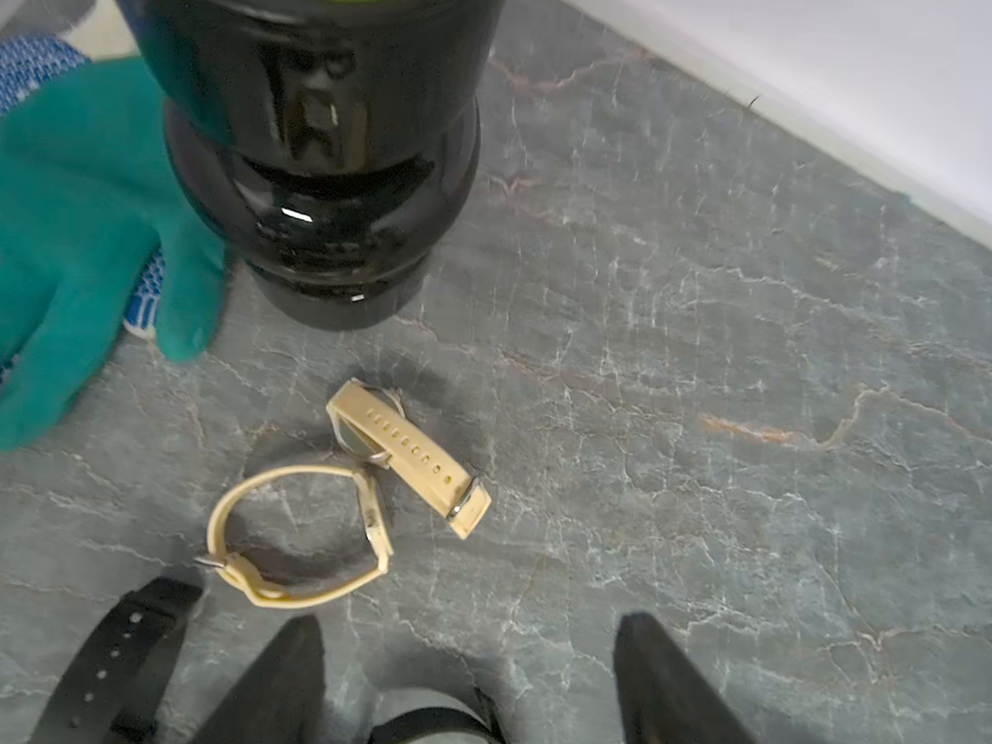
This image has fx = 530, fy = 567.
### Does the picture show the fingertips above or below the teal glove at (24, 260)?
The fingertips appear below the teal glove at (24, 260) in the picture.

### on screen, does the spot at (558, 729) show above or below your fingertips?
The spot at (558, 729) appears below the fingertips in the image.

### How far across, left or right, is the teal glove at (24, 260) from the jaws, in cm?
Roughly 18.1cm left for the teal glove at (24, 260).

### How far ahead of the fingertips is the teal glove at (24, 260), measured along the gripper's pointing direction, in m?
0.150m or so.

